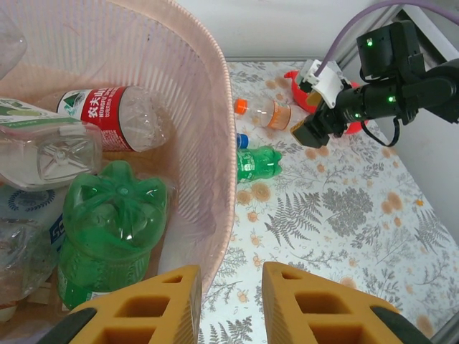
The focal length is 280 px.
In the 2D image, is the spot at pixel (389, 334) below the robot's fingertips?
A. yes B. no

A

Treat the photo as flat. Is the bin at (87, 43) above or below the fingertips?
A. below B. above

B

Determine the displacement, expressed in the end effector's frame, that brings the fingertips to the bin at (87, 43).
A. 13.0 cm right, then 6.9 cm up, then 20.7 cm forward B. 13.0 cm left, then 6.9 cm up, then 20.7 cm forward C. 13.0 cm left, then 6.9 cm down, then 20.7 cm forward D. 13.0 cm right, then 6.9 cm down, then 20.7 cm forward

B

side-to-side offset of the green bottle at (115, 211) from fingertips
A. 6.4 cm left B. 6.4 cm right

A

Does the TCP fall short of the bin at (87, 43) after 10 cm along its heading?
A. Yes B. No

A

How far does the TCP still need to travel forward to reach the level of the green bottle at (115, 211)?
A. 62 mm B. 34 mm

A

